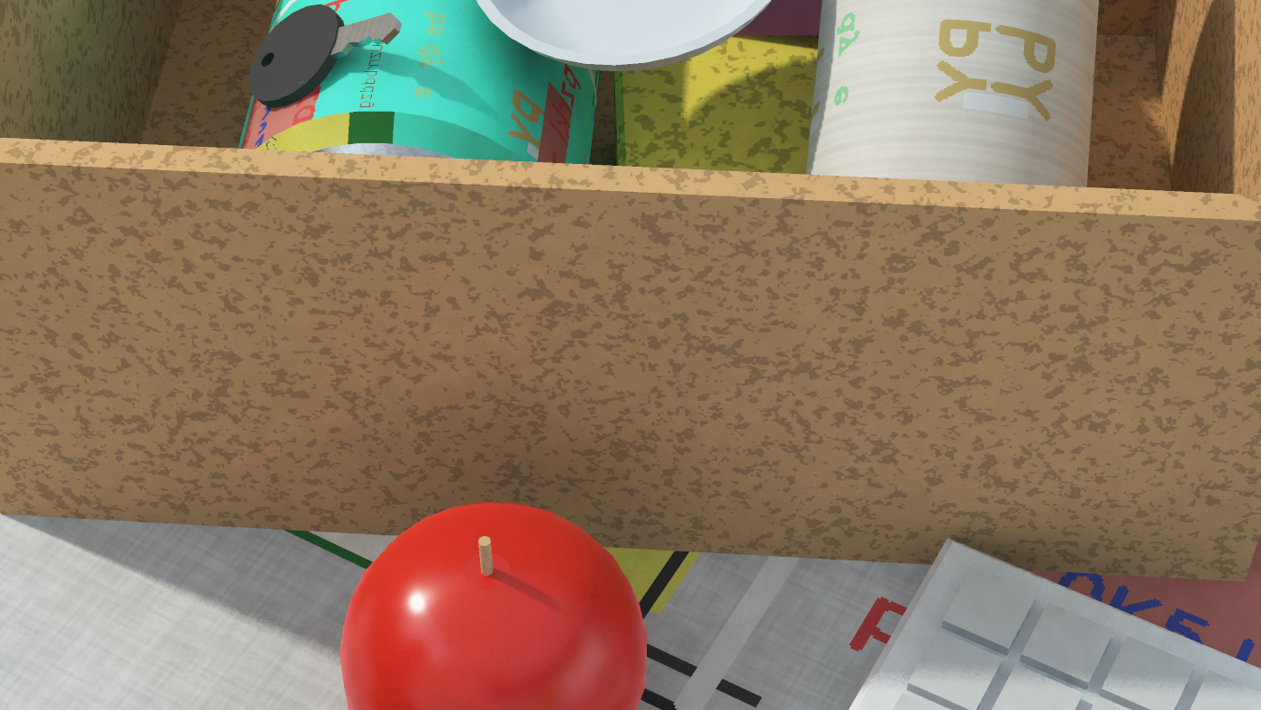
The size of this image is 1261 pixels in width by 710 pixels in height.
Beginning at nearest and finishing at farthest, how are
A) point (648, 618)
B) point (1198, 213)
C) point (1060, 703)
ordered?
point (1198, 213) → point (1060, 703) → point (648, 618)

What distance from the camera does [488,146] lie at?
1.761 ft

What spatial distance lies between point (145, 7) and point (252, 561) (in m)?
0.178

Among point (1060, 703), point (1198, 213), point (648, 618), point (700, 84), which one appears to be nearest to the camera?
point (1198, 213)

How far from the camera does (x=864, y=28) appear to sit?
53.9 cm

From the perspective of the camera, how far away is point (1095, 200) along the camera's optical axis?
1.537 ft

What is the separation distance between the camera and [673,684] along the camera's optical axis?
53.5cm

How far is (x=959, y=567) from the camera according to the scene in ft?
1.770

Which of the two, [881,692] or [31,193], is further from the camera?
[881,692]

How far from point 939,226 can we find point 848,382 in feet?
0.170

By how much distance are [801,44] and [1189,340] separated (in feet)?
0.535

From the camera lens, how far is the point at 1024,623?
52.9 centimetres

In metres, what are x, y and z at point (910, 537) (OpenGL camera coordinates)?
(0.066, -0.043, -0.550)

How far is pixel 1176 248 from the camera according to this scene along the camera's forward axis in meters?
0.472

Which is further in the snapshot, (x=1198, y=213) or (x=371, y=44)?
(x=371, y=44)

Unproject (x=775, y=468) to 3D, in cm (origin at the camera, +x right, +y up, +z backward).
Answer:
(3.3, -2.6, -53.4)

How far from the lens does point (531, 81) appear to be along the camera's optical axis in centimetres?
55.8

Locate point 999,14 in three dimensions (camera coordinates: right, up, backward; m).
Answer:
(0.084, 0.077, -0.529)

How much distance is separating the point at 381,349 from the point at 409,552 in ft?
0.161

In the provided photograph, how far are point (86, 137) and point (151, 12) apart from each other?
7.1 cm

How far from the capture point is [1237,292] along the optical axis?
480mm

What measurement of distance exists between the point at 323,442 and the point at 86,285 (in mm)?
68

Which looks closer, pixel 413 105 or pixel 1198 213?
pixel 1198 213
